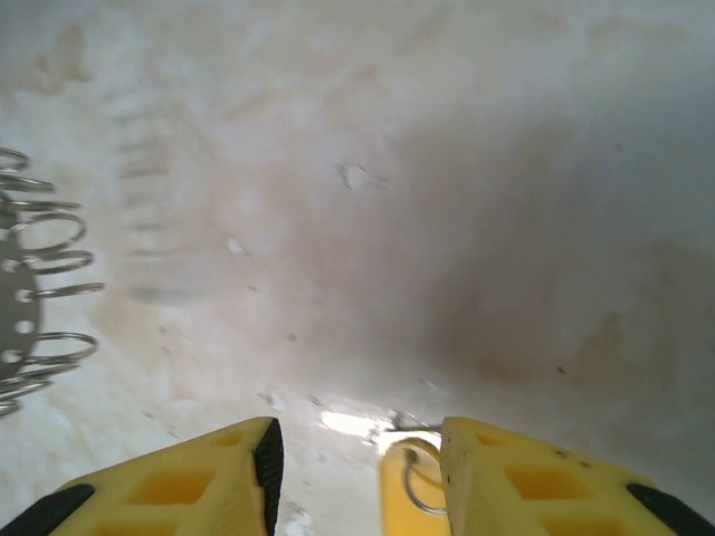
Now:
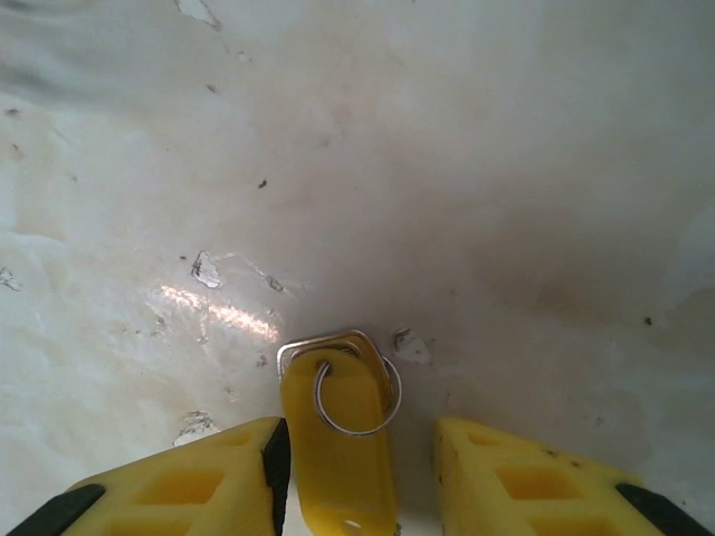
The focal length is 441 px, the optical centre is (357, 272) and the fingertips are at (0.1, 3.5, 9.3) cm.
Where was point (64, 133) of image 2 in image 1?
[186, 334]
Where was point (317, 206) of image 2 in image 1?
[324, 344]
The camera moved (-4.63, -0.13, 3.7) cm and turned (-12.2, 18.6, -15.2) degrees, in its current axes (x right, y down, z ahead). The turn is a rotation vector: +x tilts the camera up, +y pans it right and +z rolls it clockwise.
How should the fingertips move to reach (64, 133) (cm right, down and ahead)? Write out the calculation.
In image 1: (186, 334)
Lens distortion: small
Corrected for the turn = (186, 334) rotated by (12.2, -18.6, 15.2) degrees = (-10, 164)
Shift in x = -10 - 64 = -74 px
Pixels from centre = -10 - 357 = -367 px
Depth = (focal length * move right - pixels from centre * move ahead) / shift = (441 * (-4.63) - (-367) * 3.7) / (-74) = (-2041.83 - (-1357.9)) / (-74) = -683.93 / (-74) = 9.2 cm
Right of the camera = (x - centre x) * depth / focal length = (64 - 357) * 9.2 / 441 = -6.1 cm
Down from the camera = (y - centre y) * depth / focal length = (133 - 272) * 9.2 / 441 = -2.9 cm
Offset = (right, down, depth) - fingertips = (-6.1, -2.9, 9.2) - (0.1, 3.5, 9.3) = (-6.2, -6.4, -0.1) cm
Between the fingers? no
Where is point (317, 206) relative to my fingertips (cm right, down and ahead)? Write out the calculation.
In image 1: (324, 344)
Lens distortion: small
Corrected for the turn = (324, 344) rotated by (12.2, -18.6, 15.2) degrees = (166, 220)
Shift in x = 166 - 317 = -151 px
Pixels from centre = 166 - 357 = -191 px
Depth = (focal length * move right - pixels from centre * move ahead) / shift = (441 * (-4.63) - (-191) * 3.7) / (-151) = (-2041.83 - (-706.7)) / (-151) = -1335.13 / (-151) = 8.8 cm
Right of the camera = (x - centre x) * depth / focal length = (317 - 357) * 8.8 / 441 = -0.8 cm
Down from the camera = (y - centre y) * depth / focal length = (206 - 272) * 8.8 / 441 = -1.3 cm
Offset = (right, down, depth) - fingertips = (-0.8, -1.3, 8.8) - (0.1, 3.5, 9.3) = (-0.9, -4.8, -0.5) cm
Between the fingers? no
